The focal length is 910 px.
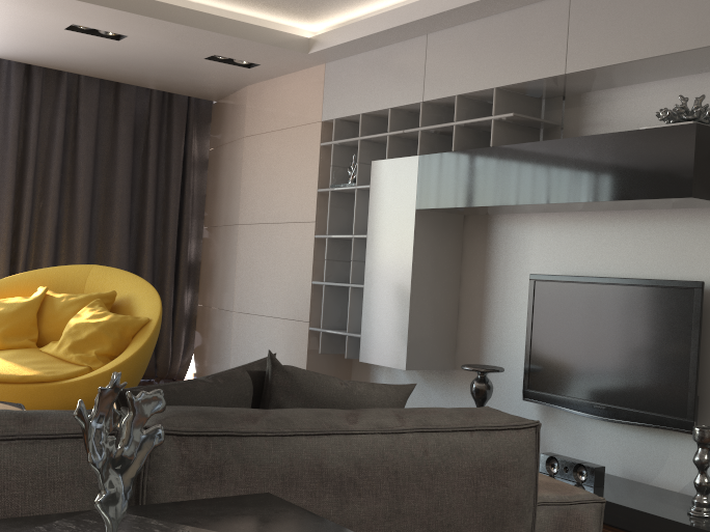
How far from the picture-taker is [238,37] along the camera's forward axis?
5.86 m

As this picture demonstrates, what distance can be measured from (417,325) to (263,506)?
3.70 meters

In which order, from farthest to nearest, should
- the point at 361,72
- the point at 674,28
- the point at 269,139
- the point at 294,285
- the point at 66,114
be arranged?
the point at 66,114 → the point at 269,139 → the point at 294,285 → the point at 361,72 → the point at 674,28

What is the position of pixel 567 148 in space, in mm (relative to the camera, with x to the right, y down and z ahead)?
(1041, -574, 4437)

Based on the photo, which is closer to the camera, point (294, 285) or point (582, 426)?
point (582, 426)

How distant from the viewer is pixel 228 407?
2.37 m

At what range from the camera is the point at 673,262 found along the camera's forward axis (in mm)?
4331

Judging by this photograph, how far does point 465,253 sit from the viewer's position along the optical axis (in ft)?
18.4

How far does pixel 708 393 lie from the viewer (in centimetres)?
412

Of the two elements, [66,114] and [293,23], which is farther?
[66,114]

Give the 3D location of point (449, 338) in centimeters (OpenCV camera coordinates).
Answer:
(59, 45, 559)

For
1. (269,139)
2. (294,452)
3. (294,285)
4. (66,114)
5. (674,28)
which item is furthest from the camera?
(66,114)

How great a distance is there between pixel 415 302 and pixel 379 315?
1.05 ft

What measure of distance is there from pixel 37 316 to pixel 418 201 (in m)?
2.50

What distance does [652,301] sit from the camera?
425 cm

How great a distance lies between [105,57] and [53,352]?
2358 mm

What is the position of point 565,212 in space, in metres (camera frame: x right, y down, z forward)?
(1.15, -0.29, 4.93)

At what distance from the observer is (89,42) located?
247 inches

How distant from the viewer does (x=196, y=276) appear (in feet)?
27.2

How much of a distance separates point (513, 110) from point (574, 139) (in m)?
0.65

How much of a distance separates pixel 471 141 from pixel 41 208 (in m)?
3.86

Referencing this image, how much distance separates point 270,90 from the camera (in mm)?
7010

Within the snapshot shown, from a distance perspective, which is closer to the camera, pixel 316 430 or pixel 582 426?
pixel 316 430
